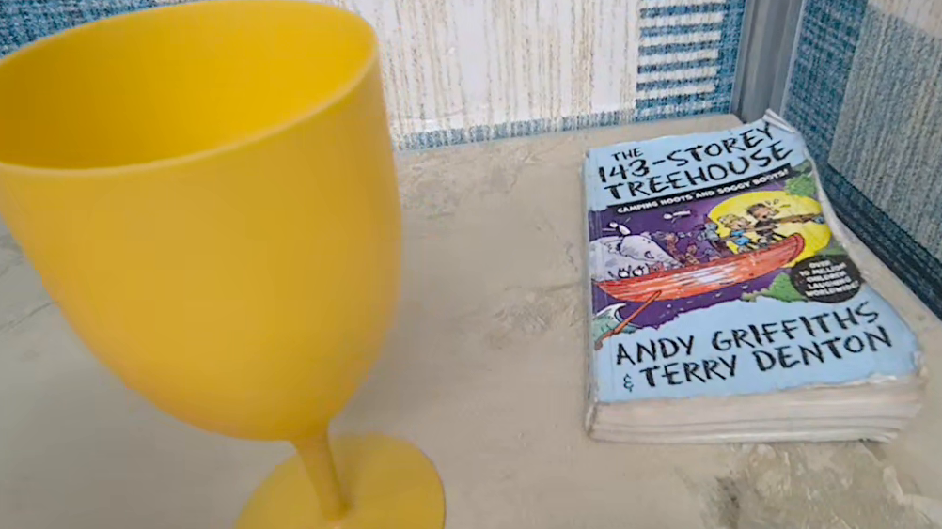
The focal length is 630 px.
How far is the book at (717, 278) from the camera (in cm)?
28.5
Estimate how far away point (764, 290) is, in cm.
28.9
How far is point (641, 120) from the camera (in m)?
0.517
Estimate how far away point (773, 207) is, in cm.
33.3
